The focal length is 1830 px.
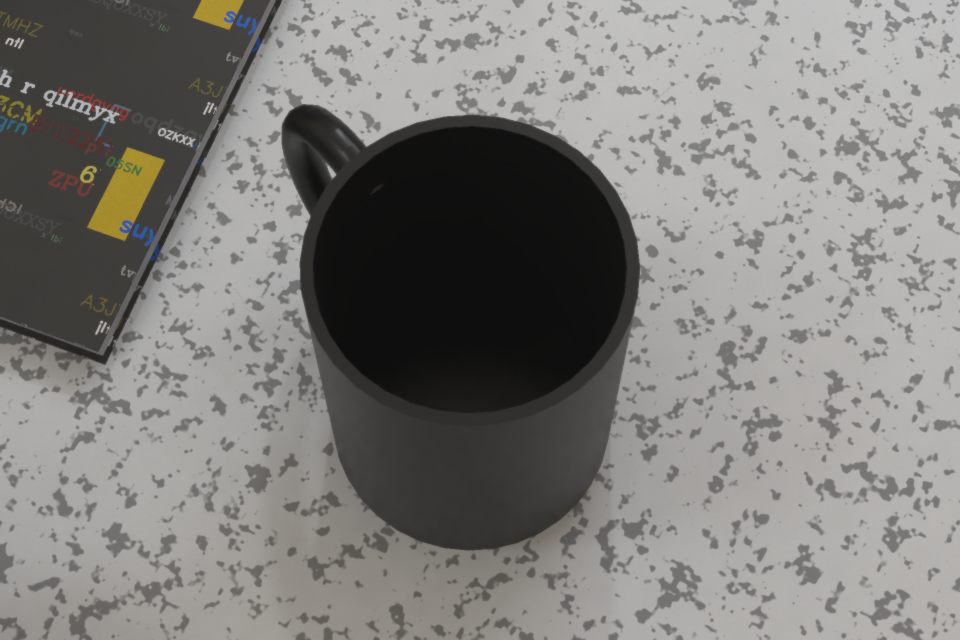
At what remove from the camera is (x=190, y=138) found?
1.730 ft

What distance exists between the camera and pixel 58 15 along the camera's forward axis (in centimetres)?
54.3

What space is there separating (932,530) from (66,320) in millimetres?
243

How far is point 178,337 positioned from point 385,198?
0.100 m

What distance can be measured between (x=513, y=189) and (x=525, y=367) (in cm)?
7.2

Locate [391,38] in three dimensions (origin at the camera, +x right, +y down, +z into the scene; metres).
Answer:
(-0.027, -0.085, 0.553)

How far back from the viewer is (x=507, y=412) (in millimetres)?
399

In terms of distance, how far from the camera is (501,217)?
0.469 metres

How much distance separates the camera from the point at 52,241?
51.5 centimetres

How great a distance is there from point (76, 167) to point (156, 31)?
0.049 meters

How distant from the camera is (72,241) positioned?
1.689ft

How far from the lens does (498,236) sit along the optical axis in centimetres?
48.0

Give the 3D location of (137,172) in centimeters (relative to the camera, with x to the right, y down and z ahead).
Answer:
(-9.8, -4.2, 52.3)

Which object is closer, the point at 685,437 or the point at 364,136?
the point at 685,437

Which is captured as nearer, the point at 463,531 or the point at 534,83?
the point at 463,531

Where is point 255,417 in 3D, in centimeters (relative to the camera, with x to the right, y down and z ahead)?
(-6.2, 2.7, 50.7)

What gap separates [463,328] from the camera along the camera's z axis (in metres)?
0.512

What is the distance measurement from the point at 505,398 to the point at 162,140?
12.5 cm

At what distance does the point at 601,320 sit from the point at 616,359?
0.192ft

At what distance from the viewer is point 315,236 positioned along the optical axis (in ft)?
1.361

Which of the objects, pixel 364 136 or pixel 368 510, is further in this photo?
pixel 364 136
